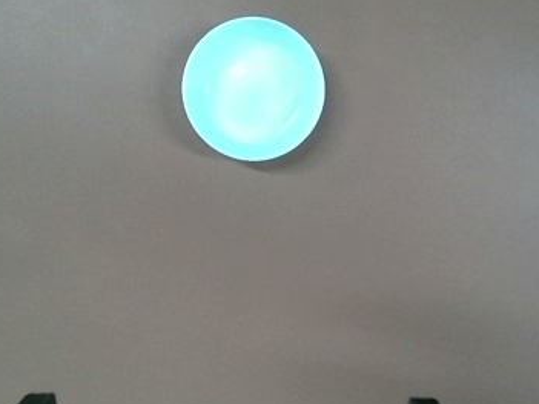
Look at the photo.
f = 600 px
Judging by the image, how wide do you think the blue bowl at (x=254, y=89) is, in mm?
123mm
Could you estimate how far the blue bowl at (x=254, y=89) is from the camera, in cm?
53.2cm
